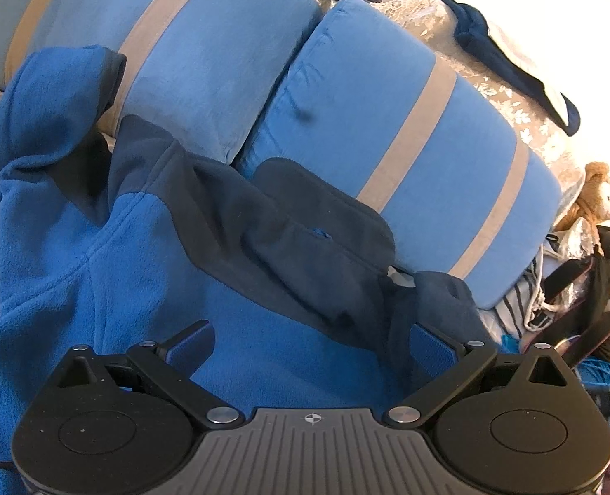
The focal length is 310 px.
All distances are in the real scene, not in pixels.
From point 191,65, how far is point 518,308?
714mm

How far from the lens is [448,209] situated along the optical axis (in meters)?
0.423

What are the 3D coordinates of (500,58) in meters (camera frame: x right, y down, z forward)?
(0.340, -0.337, 0.374)

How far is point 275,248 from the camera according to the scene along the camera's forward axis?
307mm

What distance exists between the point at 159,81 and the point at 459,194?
440mm

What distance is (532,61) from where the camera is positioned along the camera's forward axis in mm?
372

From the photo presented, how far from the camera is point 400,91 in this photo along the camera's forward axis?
13.87 inches

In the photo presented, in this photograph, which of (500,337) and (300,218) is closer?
(300,218)

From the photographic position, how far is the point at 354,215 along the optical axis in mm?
357

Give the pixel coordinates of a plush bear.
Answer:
(596,198)

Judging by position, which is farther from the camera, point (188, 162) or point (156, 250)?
point (188, 162)

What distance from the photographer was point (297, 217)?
0.328 m

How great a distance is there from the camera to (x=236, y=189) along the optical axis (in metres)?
0.300

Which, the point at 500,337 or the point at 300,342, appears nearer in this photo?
the point at 300,342

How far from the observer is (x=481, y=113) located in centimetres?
38.2

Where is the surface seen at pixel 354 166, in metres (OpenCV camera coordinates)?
(0.063, -0.106, 0.383)

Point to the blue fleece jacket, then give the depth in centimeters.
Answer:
[146, 268], 18.1 centimeters

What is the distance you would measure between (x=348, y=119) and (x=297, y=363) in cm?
29.1

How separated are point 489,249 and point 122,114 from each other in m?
0.602
